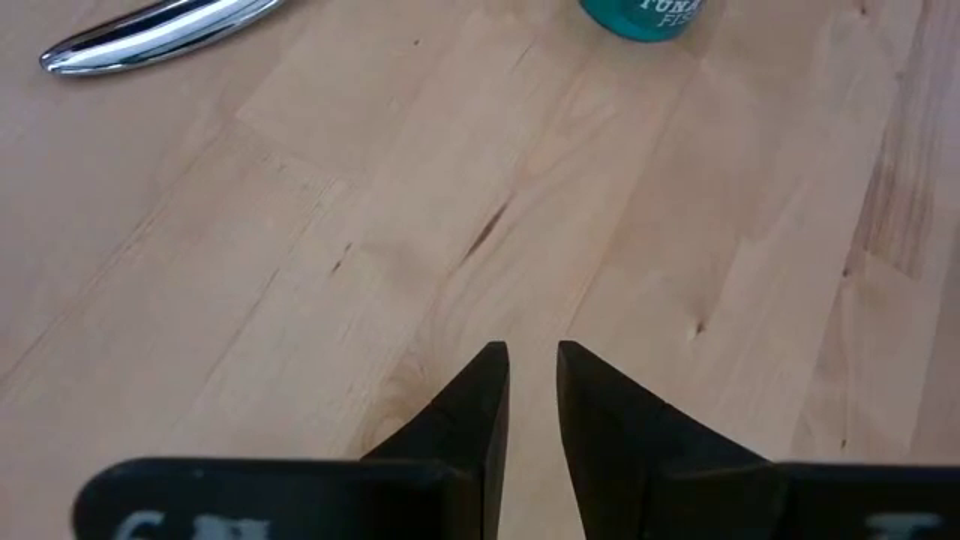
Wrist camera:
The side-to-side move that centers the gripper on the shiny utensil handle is 11.7 cm to the left.
